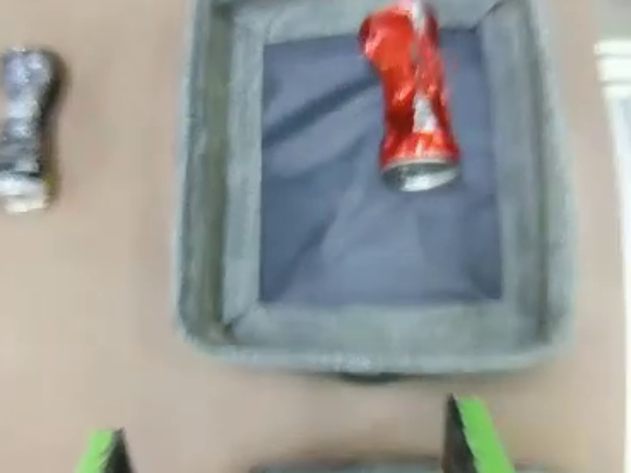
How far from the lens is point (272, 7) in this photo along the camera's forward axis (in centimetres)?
43.9

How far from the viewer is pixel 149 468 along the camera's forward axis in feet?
1.351

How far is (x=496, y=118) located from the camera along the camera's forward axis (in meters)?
0.408

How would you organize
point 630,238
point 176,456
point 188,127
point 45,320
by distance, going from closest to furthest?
1. point 188,127
2. point 176,456
3. point 45,320
4. point 630,238

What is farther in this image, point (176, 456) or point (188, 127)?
point (176, 456)

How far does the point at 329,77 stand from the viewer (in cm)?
43.7

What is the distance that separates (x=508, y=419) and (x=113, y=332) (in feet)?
0.937

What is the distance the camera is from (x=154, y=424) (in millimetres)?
418

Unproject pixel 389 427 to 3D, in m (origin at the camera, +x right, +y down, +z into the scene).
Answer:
(0.049, 0.124, 0.391)

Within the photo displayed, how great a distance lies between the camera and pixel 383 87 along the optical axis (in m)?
0.398

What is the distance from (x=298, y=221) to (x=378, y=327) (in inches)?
3.52

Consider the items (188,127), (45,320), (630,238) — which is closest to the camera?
(188,127)

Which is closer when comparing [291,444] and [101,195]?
[291,444]

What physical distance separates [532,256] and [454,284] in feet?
0.178

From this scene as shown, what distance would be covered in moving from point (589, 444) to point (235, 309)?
9.90 inches

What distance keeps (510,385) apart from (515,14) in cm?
25.2

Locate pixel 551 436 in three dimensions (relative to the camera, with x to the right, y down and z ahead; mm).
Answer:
(156, 127, 370)

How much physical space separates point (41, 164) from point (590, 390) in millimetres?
425

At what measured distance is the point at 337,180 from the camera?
1.376 ft

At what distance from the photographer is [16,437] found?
0.436 meters

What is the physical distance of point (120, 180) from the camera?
1.517ft

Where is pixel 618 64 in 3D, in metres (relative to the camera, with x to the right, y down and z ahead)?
(0.296, -0.170, 0.542)

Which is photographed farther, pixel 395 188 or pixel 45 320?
pixel 45 320
